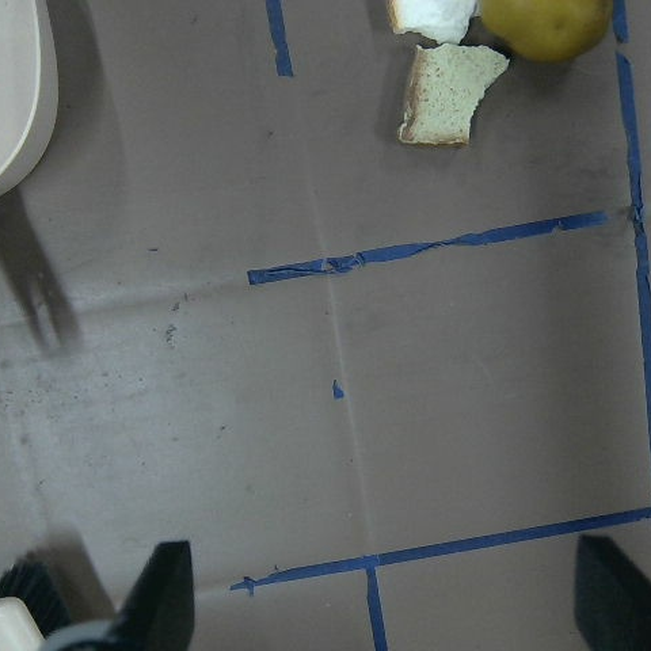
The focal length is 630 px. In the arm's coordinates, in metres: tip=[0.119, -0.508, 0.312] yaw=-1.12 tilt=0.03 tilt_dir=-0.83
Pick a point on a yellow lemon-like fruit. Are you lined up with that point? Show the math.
Yellow lemon-like fruit: at (545, 30)
Where the gripper would land: (339, 359)
Gap right in the picture: about 0.133 m
Gap up in the picture: about 0.215 m
Picture right, in the arm's axes = (cos(yaw), sin(yaw)) = (cos(-1.12), sin(-1.12)) = (0.436, -0.900)
Picture up, in the arm's axes = (-sin(yaw), cos(yaw)) = (0.900, 0.436)
Move = gap right * picture right + gap up * picture up = 0.133 * (0.436, -0.900) + 0.215 * (0.900, 0.436) = (0.251, -0.026) m
Goal = tip + move = (0.119, -0.508) + (0.251, -0.026) = (0.370, -0.534) m
Length of the move = sqrt(0.251^2 + (-0.026)^2) = 0.252 m
Lined up (within 0.02 m)? 0.252 >= 0.02, so no
